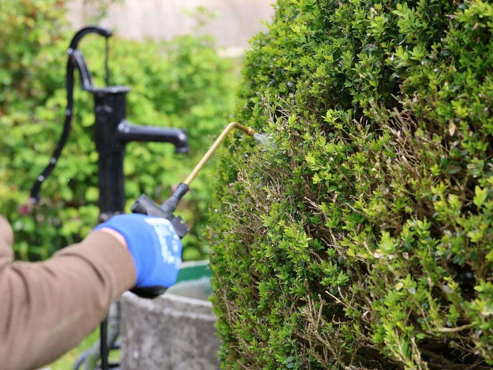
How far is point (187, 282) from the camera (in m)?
3.467
